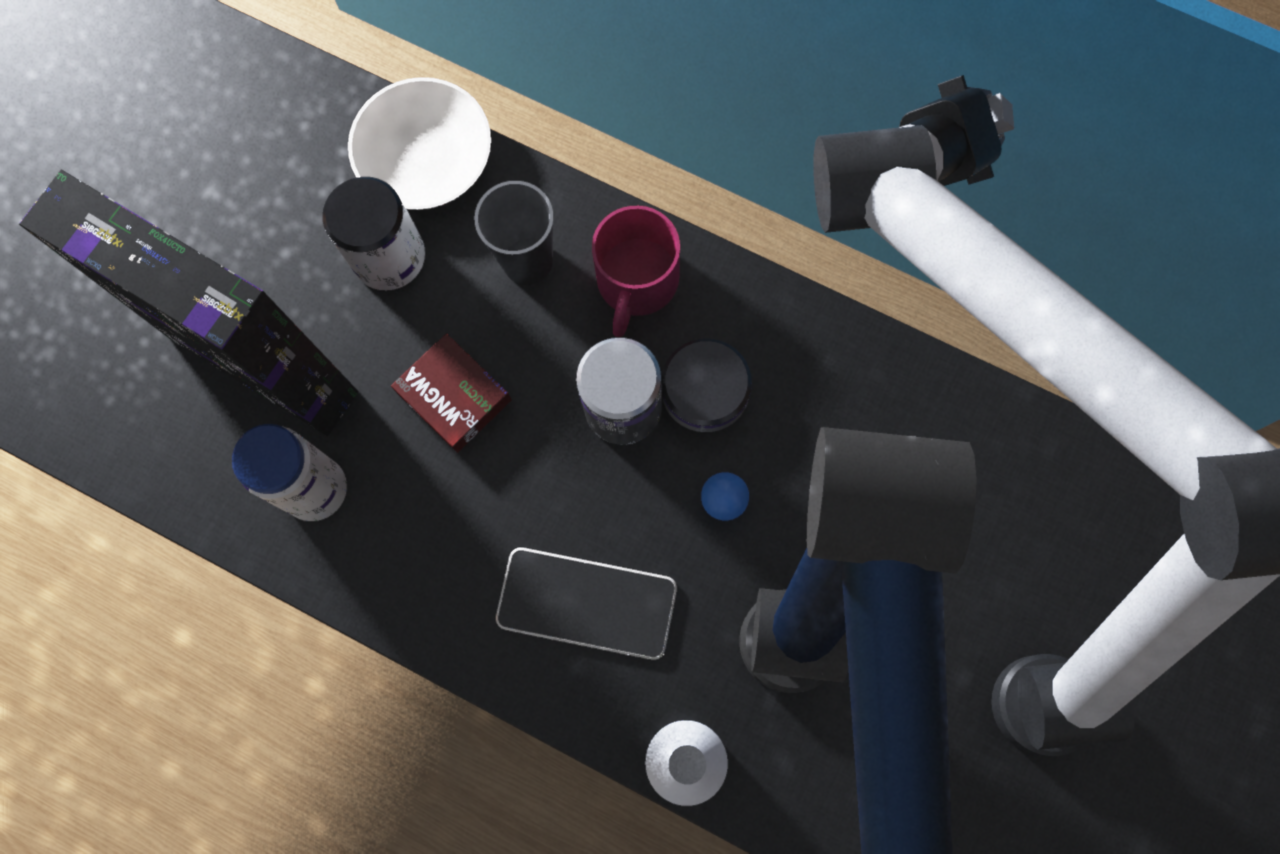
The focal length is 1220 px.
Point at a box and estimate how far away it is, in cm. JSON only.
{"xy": [451, 392], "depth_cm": 114.9}
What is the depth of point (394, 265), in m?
1.150
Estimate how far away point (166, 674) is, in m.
1.730
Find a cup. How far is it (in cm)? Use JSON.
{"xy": [517, 229], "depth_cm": 118.9}
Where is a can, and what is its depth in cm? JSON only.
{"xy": [620, 390], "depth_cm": 106.1}
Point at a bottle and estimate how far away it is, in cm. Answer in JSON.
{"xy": [686, 763], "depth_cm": 96.0}
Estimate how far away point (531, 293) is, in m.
1.200
